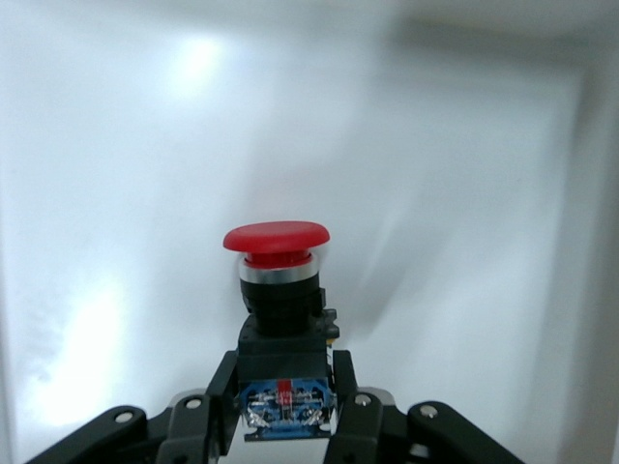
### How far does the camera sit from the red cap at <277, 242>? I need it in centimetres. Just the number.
13.3

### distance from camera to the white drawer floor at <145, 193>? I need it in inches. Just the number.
7.4

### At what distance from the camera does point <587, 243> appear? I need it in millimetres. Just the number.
199

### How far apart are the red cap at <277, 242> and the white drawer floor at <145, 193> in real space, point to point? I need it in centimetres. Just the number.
9.2

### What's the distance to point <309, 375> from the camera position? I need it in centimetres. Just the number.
13.4

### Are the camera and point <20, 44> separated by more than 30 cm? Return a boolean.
False

